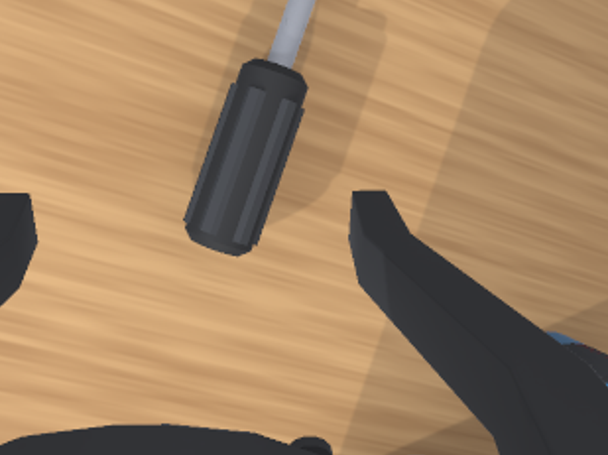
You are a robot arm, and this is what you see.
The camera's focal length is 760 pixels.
Determine whether the spot at (599,130) is positioned farther from the camera than the screwdriver seen at (268,95).
yes
In this picture, how far from the camera is the spot at (225,363) in metres? Tell me briefly.
About 0.272 m.
depth of the spot at (457,446)
I need it in metres. Answer in a sentence.
Its depth is about 0.312 m.
Tell me how much more distant the spot at (374,394) is than the spot at (91,162). I need it in metres. Tell me briefly.
Estimated 0.052 m.
dist the spot at (374,394) to the screwdriver seen at (268,95) in metres? Tell me briefly.
roughly 0.126 m
Distance from the spot at (457,446) to the spot at (225,363) in metres? Tell me briefly.
Roughly 0.104 m.
How far is the spot at (91,162) located from the spot at (599,130) in metres? Tell me briefly.
approx 0.200 m
